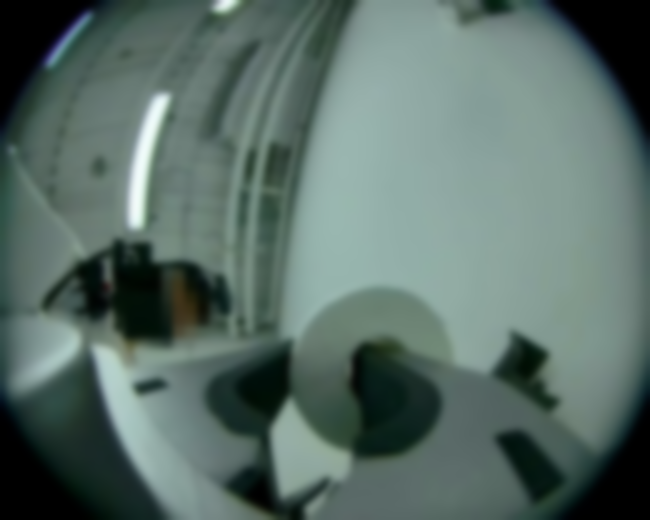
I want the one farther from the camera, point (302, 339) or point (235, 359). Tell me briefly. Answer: That would be point (302, 339).
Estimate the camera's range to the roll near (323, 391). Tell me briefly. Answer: The depth is 7.7 centimetres.
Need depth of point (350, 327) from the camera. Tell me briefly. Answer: Looks like 8.3 centimetres.
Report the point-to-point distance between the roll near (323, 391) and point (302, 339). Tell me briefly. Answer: It's about 3.7 centimetres.
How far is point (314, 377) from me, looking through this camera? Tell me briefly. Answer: I'd say 7.8 centimetres.
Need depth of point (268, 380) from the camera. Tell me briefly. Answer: It's roughly 6.5 centimetres from the lens.
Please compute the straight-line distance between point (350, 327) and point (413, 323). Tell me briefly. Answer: Roughly 4.1 centimetres in a straight line.
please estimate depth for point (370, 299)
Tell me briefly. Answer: About 8.6 centimetres.
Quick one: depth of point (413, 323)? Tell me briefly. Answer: Roughly 8.5 centimetres.
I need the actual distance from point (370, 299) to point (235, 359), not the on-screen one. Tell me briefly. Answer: Approximately 7.9 centimetres.
